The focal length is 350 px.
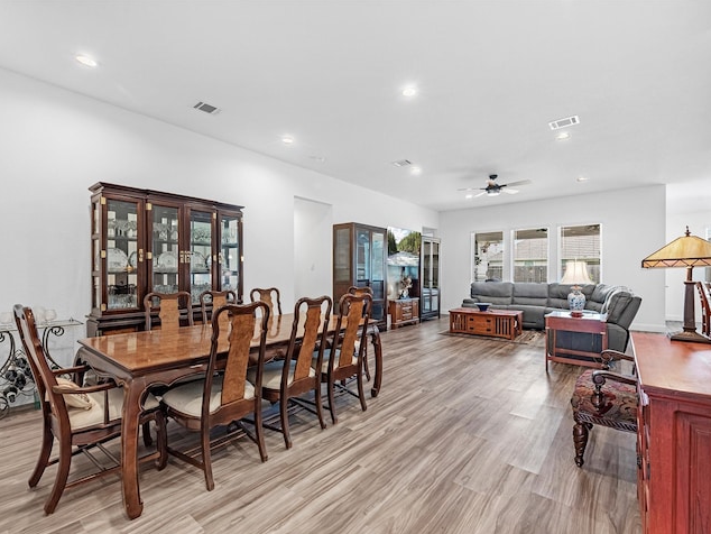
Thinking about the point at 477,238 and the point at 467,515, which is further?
the point at 477,238

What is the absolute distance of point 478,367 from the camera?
4.56 meters

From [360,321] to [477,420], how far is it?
1303mm

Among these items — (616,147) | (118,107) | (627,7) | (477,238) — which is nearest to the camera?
(627,7)

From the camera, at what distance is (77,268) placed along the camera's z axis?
11.8 ft

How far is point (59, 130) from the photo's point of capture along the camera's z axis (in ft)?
11.5

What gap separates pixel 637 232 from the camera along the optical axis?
7442mm

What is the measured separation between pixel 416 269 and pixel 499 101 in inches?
204

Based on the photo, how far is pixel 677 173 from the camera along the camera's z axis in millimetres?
6313

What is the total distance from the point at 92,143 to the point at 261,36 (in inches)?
93.4

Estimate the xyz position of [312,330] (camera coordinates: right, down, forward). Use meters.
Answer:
(-0.33, 0.48, 2.66)

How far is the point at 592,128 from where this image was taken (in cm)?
435

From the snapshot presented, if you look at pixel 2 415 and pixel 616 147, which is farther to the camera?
pixel 616 147

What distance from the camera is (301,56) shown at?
2.94 m

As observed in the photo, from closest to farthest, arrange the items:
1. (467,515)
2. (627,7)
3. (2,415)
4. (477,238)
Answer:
(467,515)
(627,7)
(2,415)
(477,238)

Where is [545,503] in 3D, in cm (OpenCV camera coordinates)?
(106, 131, 193)

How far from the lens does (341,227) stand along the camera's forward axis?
671cm

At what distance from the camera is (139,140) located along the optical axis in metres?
4.09

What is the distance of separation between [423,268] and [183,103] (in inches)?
248

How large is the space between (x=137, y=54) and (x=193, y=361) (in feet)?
8.72

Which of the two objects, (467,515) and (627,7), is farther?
(627,7)

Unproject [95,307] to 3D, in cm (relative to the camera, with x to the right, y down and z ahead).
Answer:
(-262, 41, 352)

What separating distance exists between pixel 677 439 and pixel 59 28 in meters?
4.39
